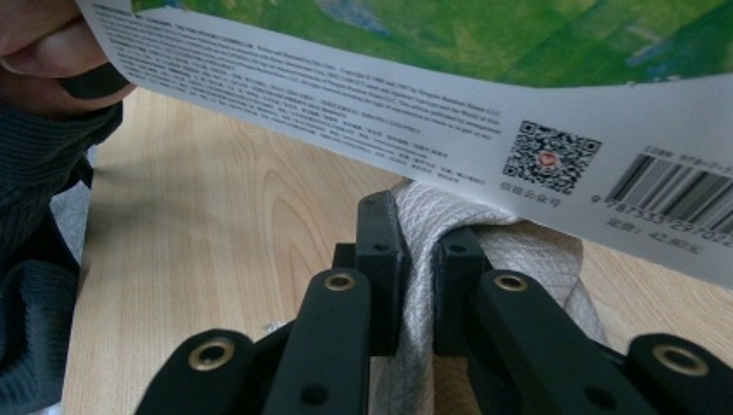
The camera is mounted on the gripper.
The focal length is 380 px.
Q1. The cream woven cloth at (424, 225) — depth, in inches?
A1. That's 3.5 inches.

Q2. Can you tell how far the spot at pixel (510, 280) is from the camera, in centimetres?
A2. The depth is 7.3 centimetres.

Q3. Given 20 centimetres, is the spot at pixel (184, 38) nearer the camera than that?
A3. yep

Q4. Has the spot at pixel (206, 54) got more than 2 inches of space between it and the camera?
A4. yep

